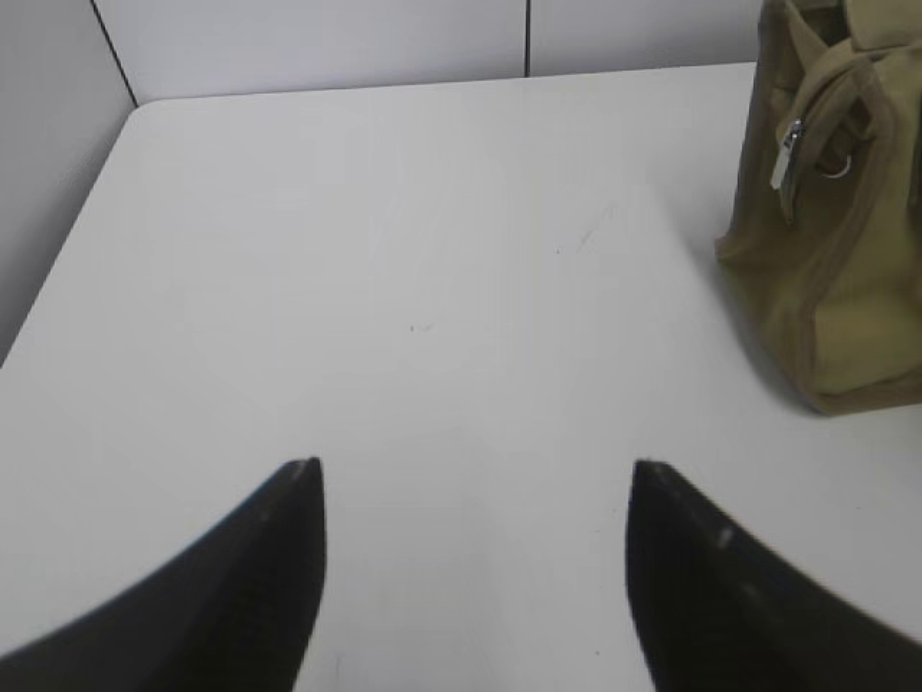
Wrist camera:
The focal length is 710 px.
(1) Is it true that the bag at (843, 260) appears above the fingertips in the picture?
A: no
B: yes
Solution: B
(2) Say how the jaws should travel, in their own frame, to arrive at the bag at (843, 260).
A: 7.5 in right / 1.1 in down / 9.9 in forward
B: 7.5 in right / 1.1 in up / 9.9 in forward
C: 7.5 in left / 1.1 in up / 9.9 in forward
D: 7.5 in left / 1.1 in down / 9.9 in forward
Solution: A
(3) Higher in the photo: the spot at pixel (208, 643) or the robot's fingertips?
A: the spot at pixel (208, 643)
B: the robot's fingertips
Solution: B
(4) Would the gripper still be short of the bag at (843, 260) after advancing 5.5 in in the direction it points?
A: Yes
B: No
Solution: A
